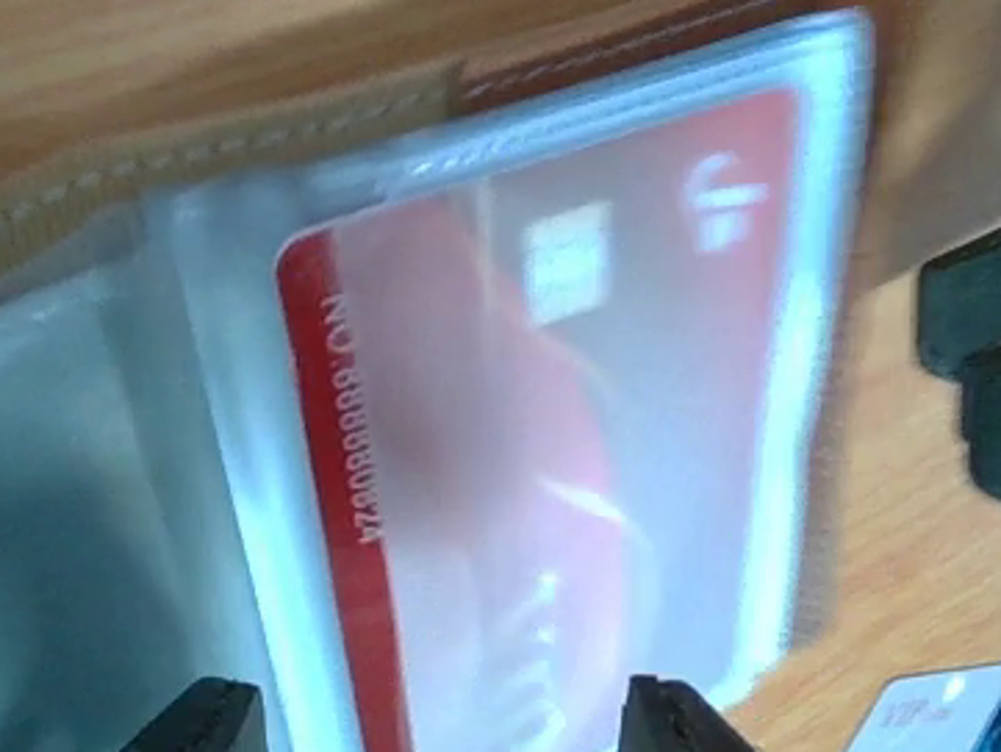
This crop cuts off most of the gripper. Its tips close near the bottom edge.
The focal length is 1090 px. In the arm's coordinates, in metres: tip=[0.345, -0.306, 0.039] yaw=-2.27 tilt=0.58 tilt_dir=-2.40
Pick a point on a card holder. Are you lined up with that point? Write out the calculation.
Card holder: pixel (397, 403)
Going straight down, the gripper lands at: (344, 614)
Gap right in the picture ≈ 0.007 m
Gap up in the picture ≈ 0.023 m
Picture right, in the arm's axes = (cos(yaw), sin(yaw)) = (cos(-2.27), sin(-2.27)) = (-0.644, -0.765)
Picture up, in the arm's axes = (-sin(yaw), cos(yaw)) = (0.765, -0.644)
Move = gap right × picture right + gap up × picture up = 0.007 × (-0.644, -0.765) + 0.023 × (0.765, -0.644) = (0.013, -0.020) m
Target = tip + move = (0.345, -0.306) + (0.013, -0.020) = (0.358, -0.326) m
Distance to move = √(0.013² + (-0.020)²) = 0.024 m
Lined up (within 0.02 m)? 0.024 ≥ 0.02, so no
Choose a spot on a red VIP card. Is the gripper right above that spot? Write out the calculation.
Red VIP card: pixel (533, 345)
Going straight down, the gripper lands at: (344, 614)
Gap right in the picture ≈ 0.022 m
Gap up in the picture ≈ 0.025 m
Picture right, in the arm's axes = (cos(yaw), sin(yaw)) = (cos(-2.27), sin(-2.27)) = (-0.644, -0.765)
Picture up, in the arm's axes = (-sin(yaw), cos(yaw)) = (0.765, -0.644)
Move = gap right × picture right + gap up × picture up = 0.022 × (-0.644, -0.765) + 0.025 × (0.765, -0.644) = (0.005, -0.033) m
Target = tip + move = (0.345, -0.306) + (0.005, -0.033) = (0.350, -0.339) m
Distance to move = √(0.005² + (-0.033)²) = 0.033 m
Lined up (within 0.02 m)? 0.033 ≥ 0.02, so no
